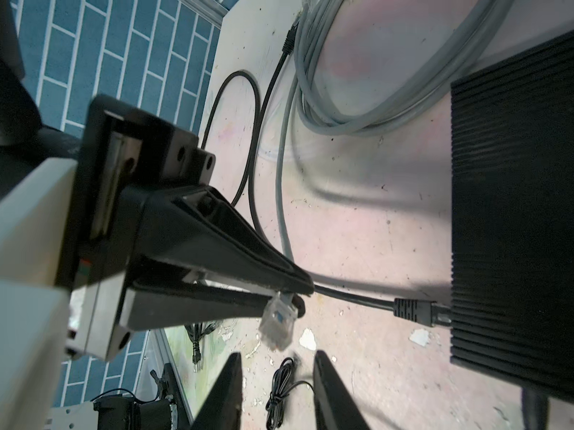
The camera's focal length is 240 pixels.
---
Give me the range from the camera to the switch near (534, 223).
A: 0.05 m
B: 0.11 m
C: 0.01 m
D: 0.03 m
B
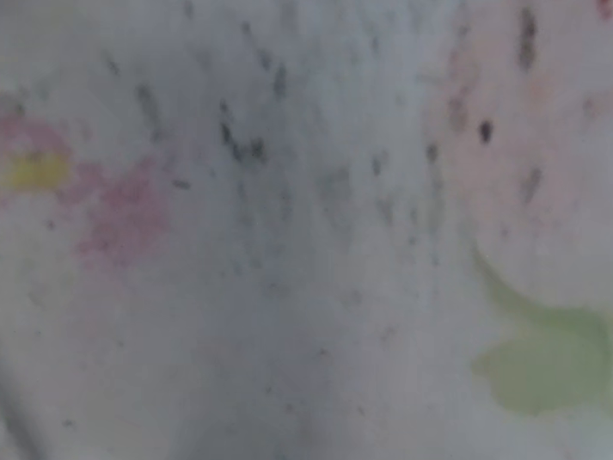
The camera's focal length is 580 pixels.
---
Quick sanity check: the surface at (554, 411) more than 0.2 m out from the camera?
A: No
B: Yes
A
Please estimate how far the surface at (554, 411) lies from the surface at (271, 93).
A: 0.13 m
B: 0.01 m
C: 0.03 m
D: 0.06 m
D
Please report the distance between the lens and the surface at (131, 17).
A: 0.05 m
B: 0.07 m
B
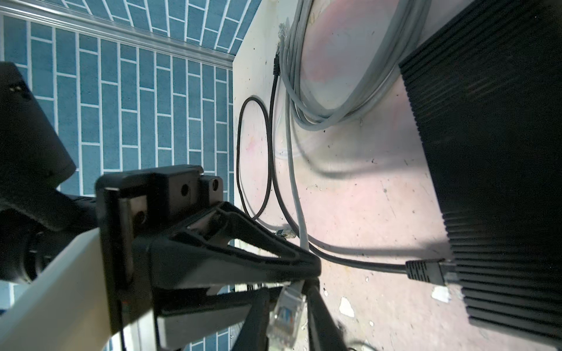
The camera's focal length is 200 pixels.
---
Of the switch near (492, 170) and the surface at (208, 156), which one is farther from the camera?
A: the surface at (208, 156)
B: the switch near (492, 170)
A
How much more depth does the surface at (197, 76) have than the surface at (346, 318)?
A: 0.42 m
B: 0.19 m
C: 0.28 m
A
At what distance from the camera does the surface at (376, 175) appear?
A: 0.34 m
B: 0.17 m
B
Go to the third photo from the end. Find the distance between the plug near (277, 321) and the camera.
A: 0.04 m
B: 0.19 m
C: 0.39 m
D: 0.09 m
D
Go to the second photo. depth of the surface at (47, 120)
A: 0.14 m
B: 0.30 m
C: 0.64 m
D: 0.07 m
D
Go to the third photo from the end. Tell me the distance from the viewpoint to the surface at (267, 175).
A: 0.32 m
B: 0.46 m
A
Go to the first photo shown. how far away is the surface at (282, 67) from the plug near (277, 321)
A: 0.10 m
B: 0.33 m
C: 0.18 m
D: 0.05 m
B
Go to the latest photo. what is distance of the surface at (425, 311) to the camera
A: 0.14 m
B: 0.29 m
A
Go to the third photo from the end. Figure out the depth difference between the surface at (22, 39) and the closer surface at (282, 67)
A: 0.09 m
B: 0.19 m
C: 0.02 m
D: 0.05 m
A
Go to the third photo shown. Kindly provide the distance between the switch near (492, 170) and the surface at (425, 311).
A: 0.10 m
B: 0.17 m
A
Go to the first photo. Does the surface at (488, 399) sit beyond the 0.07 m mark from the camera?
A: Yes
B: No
A
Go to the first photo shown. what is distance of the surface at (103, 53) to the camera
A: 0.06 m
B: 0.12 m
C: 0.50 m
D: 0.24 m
C
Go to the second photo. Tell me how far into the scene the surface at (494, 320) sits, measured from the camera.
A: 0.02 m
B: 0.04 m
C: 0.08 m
C
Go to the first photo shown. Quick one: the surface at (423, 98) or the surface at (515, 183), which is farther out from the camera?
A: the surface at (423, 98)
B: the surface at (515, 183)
A
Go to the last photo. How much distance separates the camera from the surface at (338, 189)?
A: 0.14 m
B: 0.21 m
B
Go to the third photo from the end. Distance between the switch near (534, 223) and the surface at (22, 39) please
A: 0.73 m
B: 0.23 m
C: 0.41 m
A
